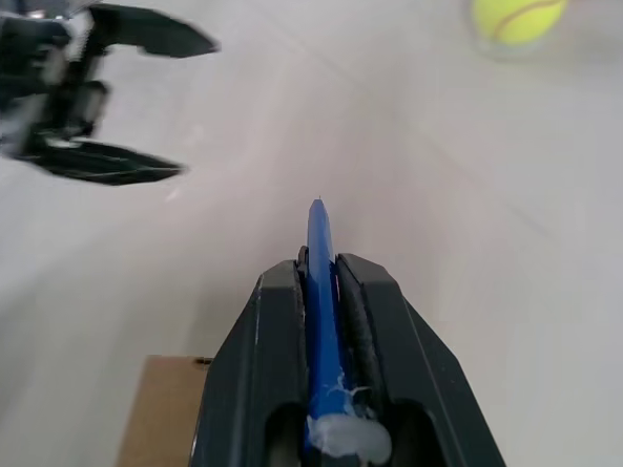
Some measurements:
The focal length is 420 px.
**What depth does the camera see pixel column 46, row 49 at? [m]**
0.193

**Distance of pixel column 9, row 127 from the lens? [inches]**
7.5

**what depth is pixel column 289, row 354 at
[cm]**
6.3

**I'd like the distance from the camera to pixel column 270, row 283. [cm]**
7.7

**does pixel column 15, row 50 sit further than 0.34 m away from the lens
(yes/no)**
No.

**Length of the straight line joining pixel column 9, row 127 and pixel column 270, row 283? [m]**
0.185

